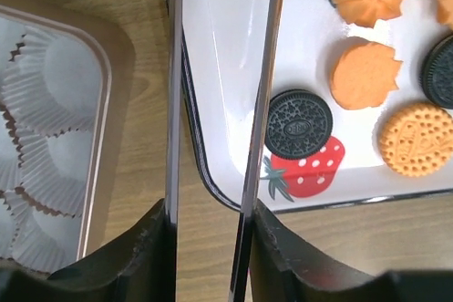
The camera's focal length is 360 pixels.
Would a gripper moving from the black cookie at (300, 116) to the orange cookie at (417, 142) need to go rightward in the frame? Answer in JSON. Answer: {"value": "yes"}
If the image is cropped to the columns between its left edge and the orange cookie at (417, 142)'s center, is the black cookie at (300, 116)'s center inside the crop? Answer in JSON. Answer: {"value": "yes"}
